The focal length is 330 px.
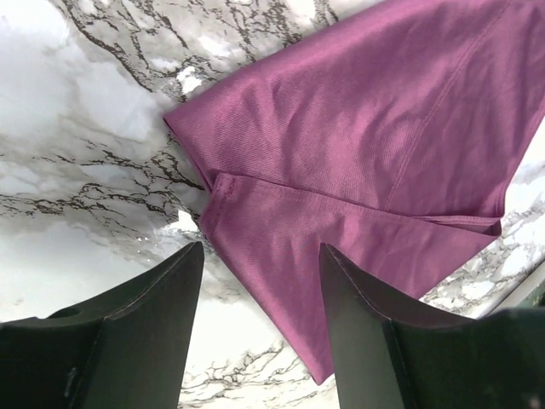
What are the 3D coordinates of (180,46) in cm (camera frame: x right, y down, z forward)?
(-3.8, -6.6, 13.5)

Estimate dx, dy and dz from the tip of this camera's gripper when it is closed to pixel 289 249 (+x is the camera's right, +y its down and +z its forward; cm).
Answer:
(1.5, 0.5, 4.9)

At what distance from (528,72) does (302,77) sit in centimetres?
21.7

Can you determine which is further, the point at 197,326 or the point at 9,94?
the point at 197,326

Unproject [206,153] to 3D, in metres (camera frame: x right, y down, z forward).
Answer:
(-0.031, -0.025, 0.150)

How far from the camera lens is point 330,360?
259 mm

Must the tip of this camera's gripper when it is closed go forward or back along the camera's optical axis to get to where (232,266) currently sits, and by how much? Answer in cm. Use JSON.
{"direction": "forward", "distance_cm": 3.0}

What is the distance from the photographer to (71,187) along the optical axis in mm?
135

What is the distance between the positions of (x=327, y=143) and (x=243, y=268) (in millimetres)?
84

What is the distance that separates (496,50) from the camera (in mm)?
233

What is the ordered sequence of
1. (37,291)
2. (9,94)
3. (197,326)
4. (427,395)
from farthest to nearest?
(197,326)
(37,291)
(9,94)
(427,395)

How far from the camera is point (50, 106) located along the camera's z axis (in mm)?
121

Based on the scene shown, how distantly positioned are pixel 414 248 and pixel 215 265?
17.5 centimetres

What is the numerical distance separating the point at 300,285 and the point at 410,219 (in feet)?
0.351

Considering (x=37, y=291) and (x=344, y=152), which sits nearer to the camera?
(x=37, y=291)

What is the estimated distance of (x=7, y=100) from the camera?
0.376ft

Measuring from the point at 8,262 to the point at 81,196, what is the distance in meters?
0.039

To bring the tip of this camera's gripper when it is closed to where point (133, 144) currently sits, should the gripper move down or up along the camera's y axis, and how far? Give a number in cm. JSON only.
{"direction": "up", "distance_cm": 4.6}

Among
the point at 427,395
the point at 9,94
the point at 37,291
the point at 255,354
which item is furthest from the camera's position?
the point at 255,354

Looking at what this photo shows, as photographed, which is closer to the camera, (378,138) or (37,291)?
(37,291)

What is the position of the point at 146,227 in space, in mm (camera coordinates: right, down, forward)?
(-60, 9, 157)

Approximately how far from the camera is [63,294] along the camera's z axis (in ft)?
0.489

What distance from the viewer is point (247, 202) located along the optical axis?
0.554 feet

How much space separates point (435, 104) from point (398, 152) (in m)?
0.042

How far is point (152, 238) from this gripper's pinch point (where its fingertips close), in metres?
0.054

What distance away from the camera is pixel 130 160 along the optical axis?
0.142 m

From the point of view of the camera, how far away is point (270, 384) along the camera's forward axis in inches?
9.94
